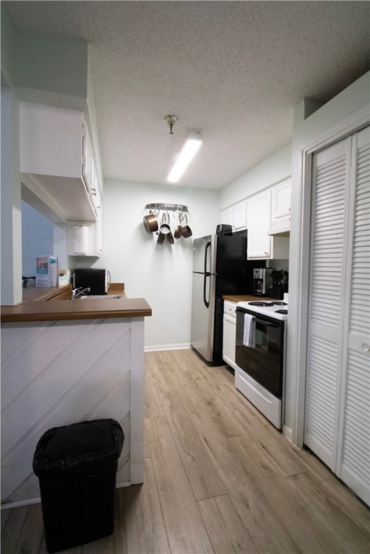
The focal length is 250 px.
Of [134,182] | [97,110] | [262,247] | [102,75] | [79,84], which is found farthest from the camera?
[134,182]

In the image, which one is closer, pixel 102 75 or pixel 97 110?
pixel 102 75

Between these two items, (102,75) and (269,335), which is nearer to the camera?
(102,75)

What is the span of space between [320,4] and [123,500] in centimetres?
268

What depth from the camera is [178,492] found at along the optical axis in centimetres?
145

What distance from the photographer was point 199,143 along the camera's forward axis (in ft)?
7.51

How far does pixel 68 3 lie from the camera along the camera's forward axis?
1177 millimetres

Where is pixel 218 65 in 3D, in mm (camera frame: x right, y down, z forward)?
(205, -1292, 1530)

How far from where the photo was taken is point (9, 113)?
130 cm

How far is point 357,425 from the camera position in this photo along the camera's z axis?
1.42 meters

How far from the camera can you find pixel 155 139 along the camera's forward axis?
2.47 metres

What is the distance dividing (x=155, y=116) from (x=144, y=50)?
649 millimetres

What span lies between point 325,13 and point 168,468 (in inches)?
104

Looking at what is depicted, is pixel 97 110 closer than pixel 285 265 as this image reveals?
Yes

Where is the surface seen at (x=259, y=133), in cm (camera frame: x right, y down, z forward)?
(69, -133, 233)

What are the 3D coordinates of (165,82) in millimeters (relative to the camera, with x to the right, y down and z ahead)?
(-135, -1319, 1701)

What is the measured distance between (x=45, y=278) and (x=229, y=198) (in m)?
2.71

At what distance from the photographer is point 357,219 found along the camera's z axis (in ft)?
4.75

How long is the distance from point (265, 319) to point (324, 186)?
3.60ft

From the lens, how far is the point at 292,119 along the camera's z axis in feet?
6.91

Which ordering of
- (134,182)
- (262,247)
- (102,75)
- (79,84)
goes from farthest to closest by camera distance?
(134,182), (262,247), (102,75), (79,84)

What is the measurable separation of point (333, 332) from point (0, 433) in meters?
1.97

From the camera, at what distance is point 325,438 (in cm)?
166
